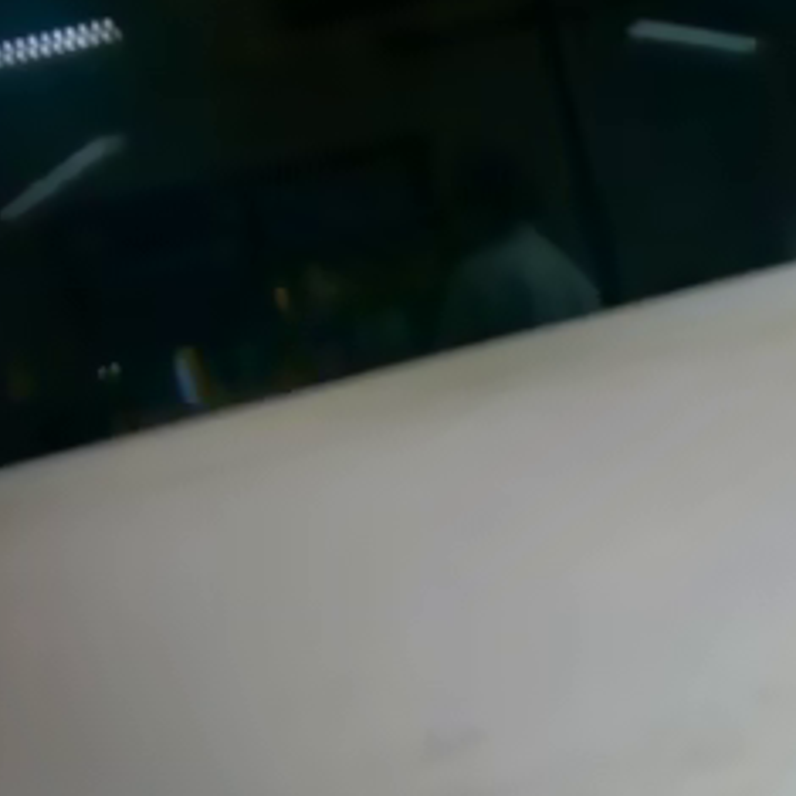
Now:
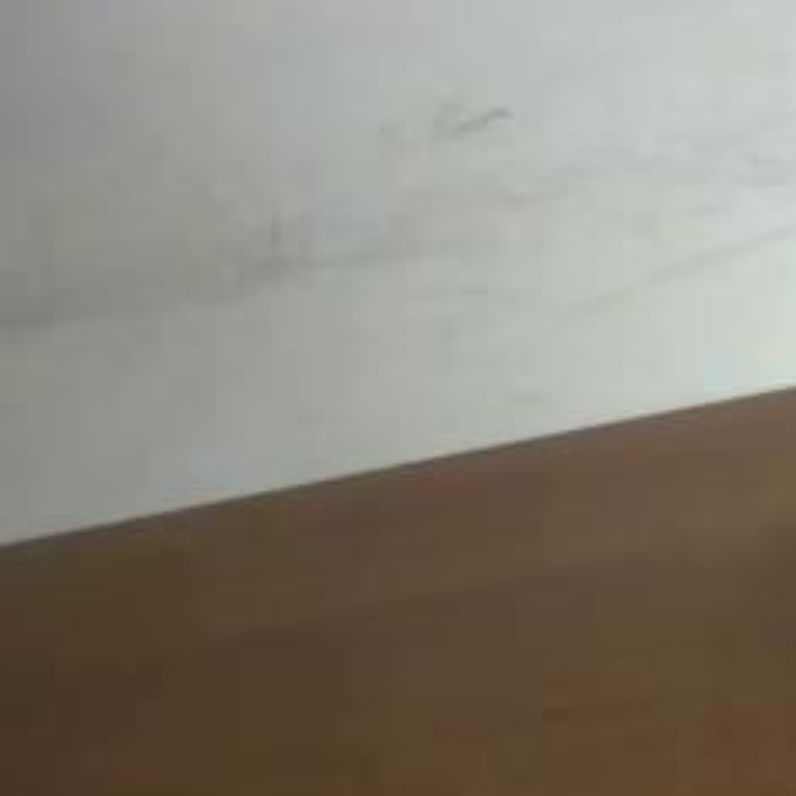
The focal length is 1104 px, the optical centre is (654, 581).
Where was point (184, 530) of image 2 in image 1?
out of view
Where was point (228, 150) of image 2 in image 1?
[259, 782]
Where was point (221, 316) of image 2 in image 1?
out of view
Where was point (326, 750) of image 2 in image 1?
out of view
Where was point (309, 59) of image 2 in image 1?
[330, 706]
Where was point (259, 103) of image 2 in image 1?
[286, 743]
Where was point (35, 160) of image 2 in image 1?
out of view
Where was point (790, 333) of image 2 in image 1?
out of view
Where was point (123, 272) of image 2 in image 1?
out of view
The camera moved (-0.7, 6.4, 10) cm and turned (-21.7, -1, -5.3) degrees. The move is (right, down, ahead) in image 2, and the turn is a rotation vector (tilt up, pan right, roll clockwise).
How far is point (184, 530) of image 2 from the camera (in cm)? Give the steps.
Same point in image 1: out of view, so can't triangulate
Estimated depth ≈ 61.0 cm
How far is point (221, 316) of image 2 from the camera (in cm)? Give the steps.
Same point in image 1: out of view, so can't triangulate
Estimated depth ≈ 58.5 cm
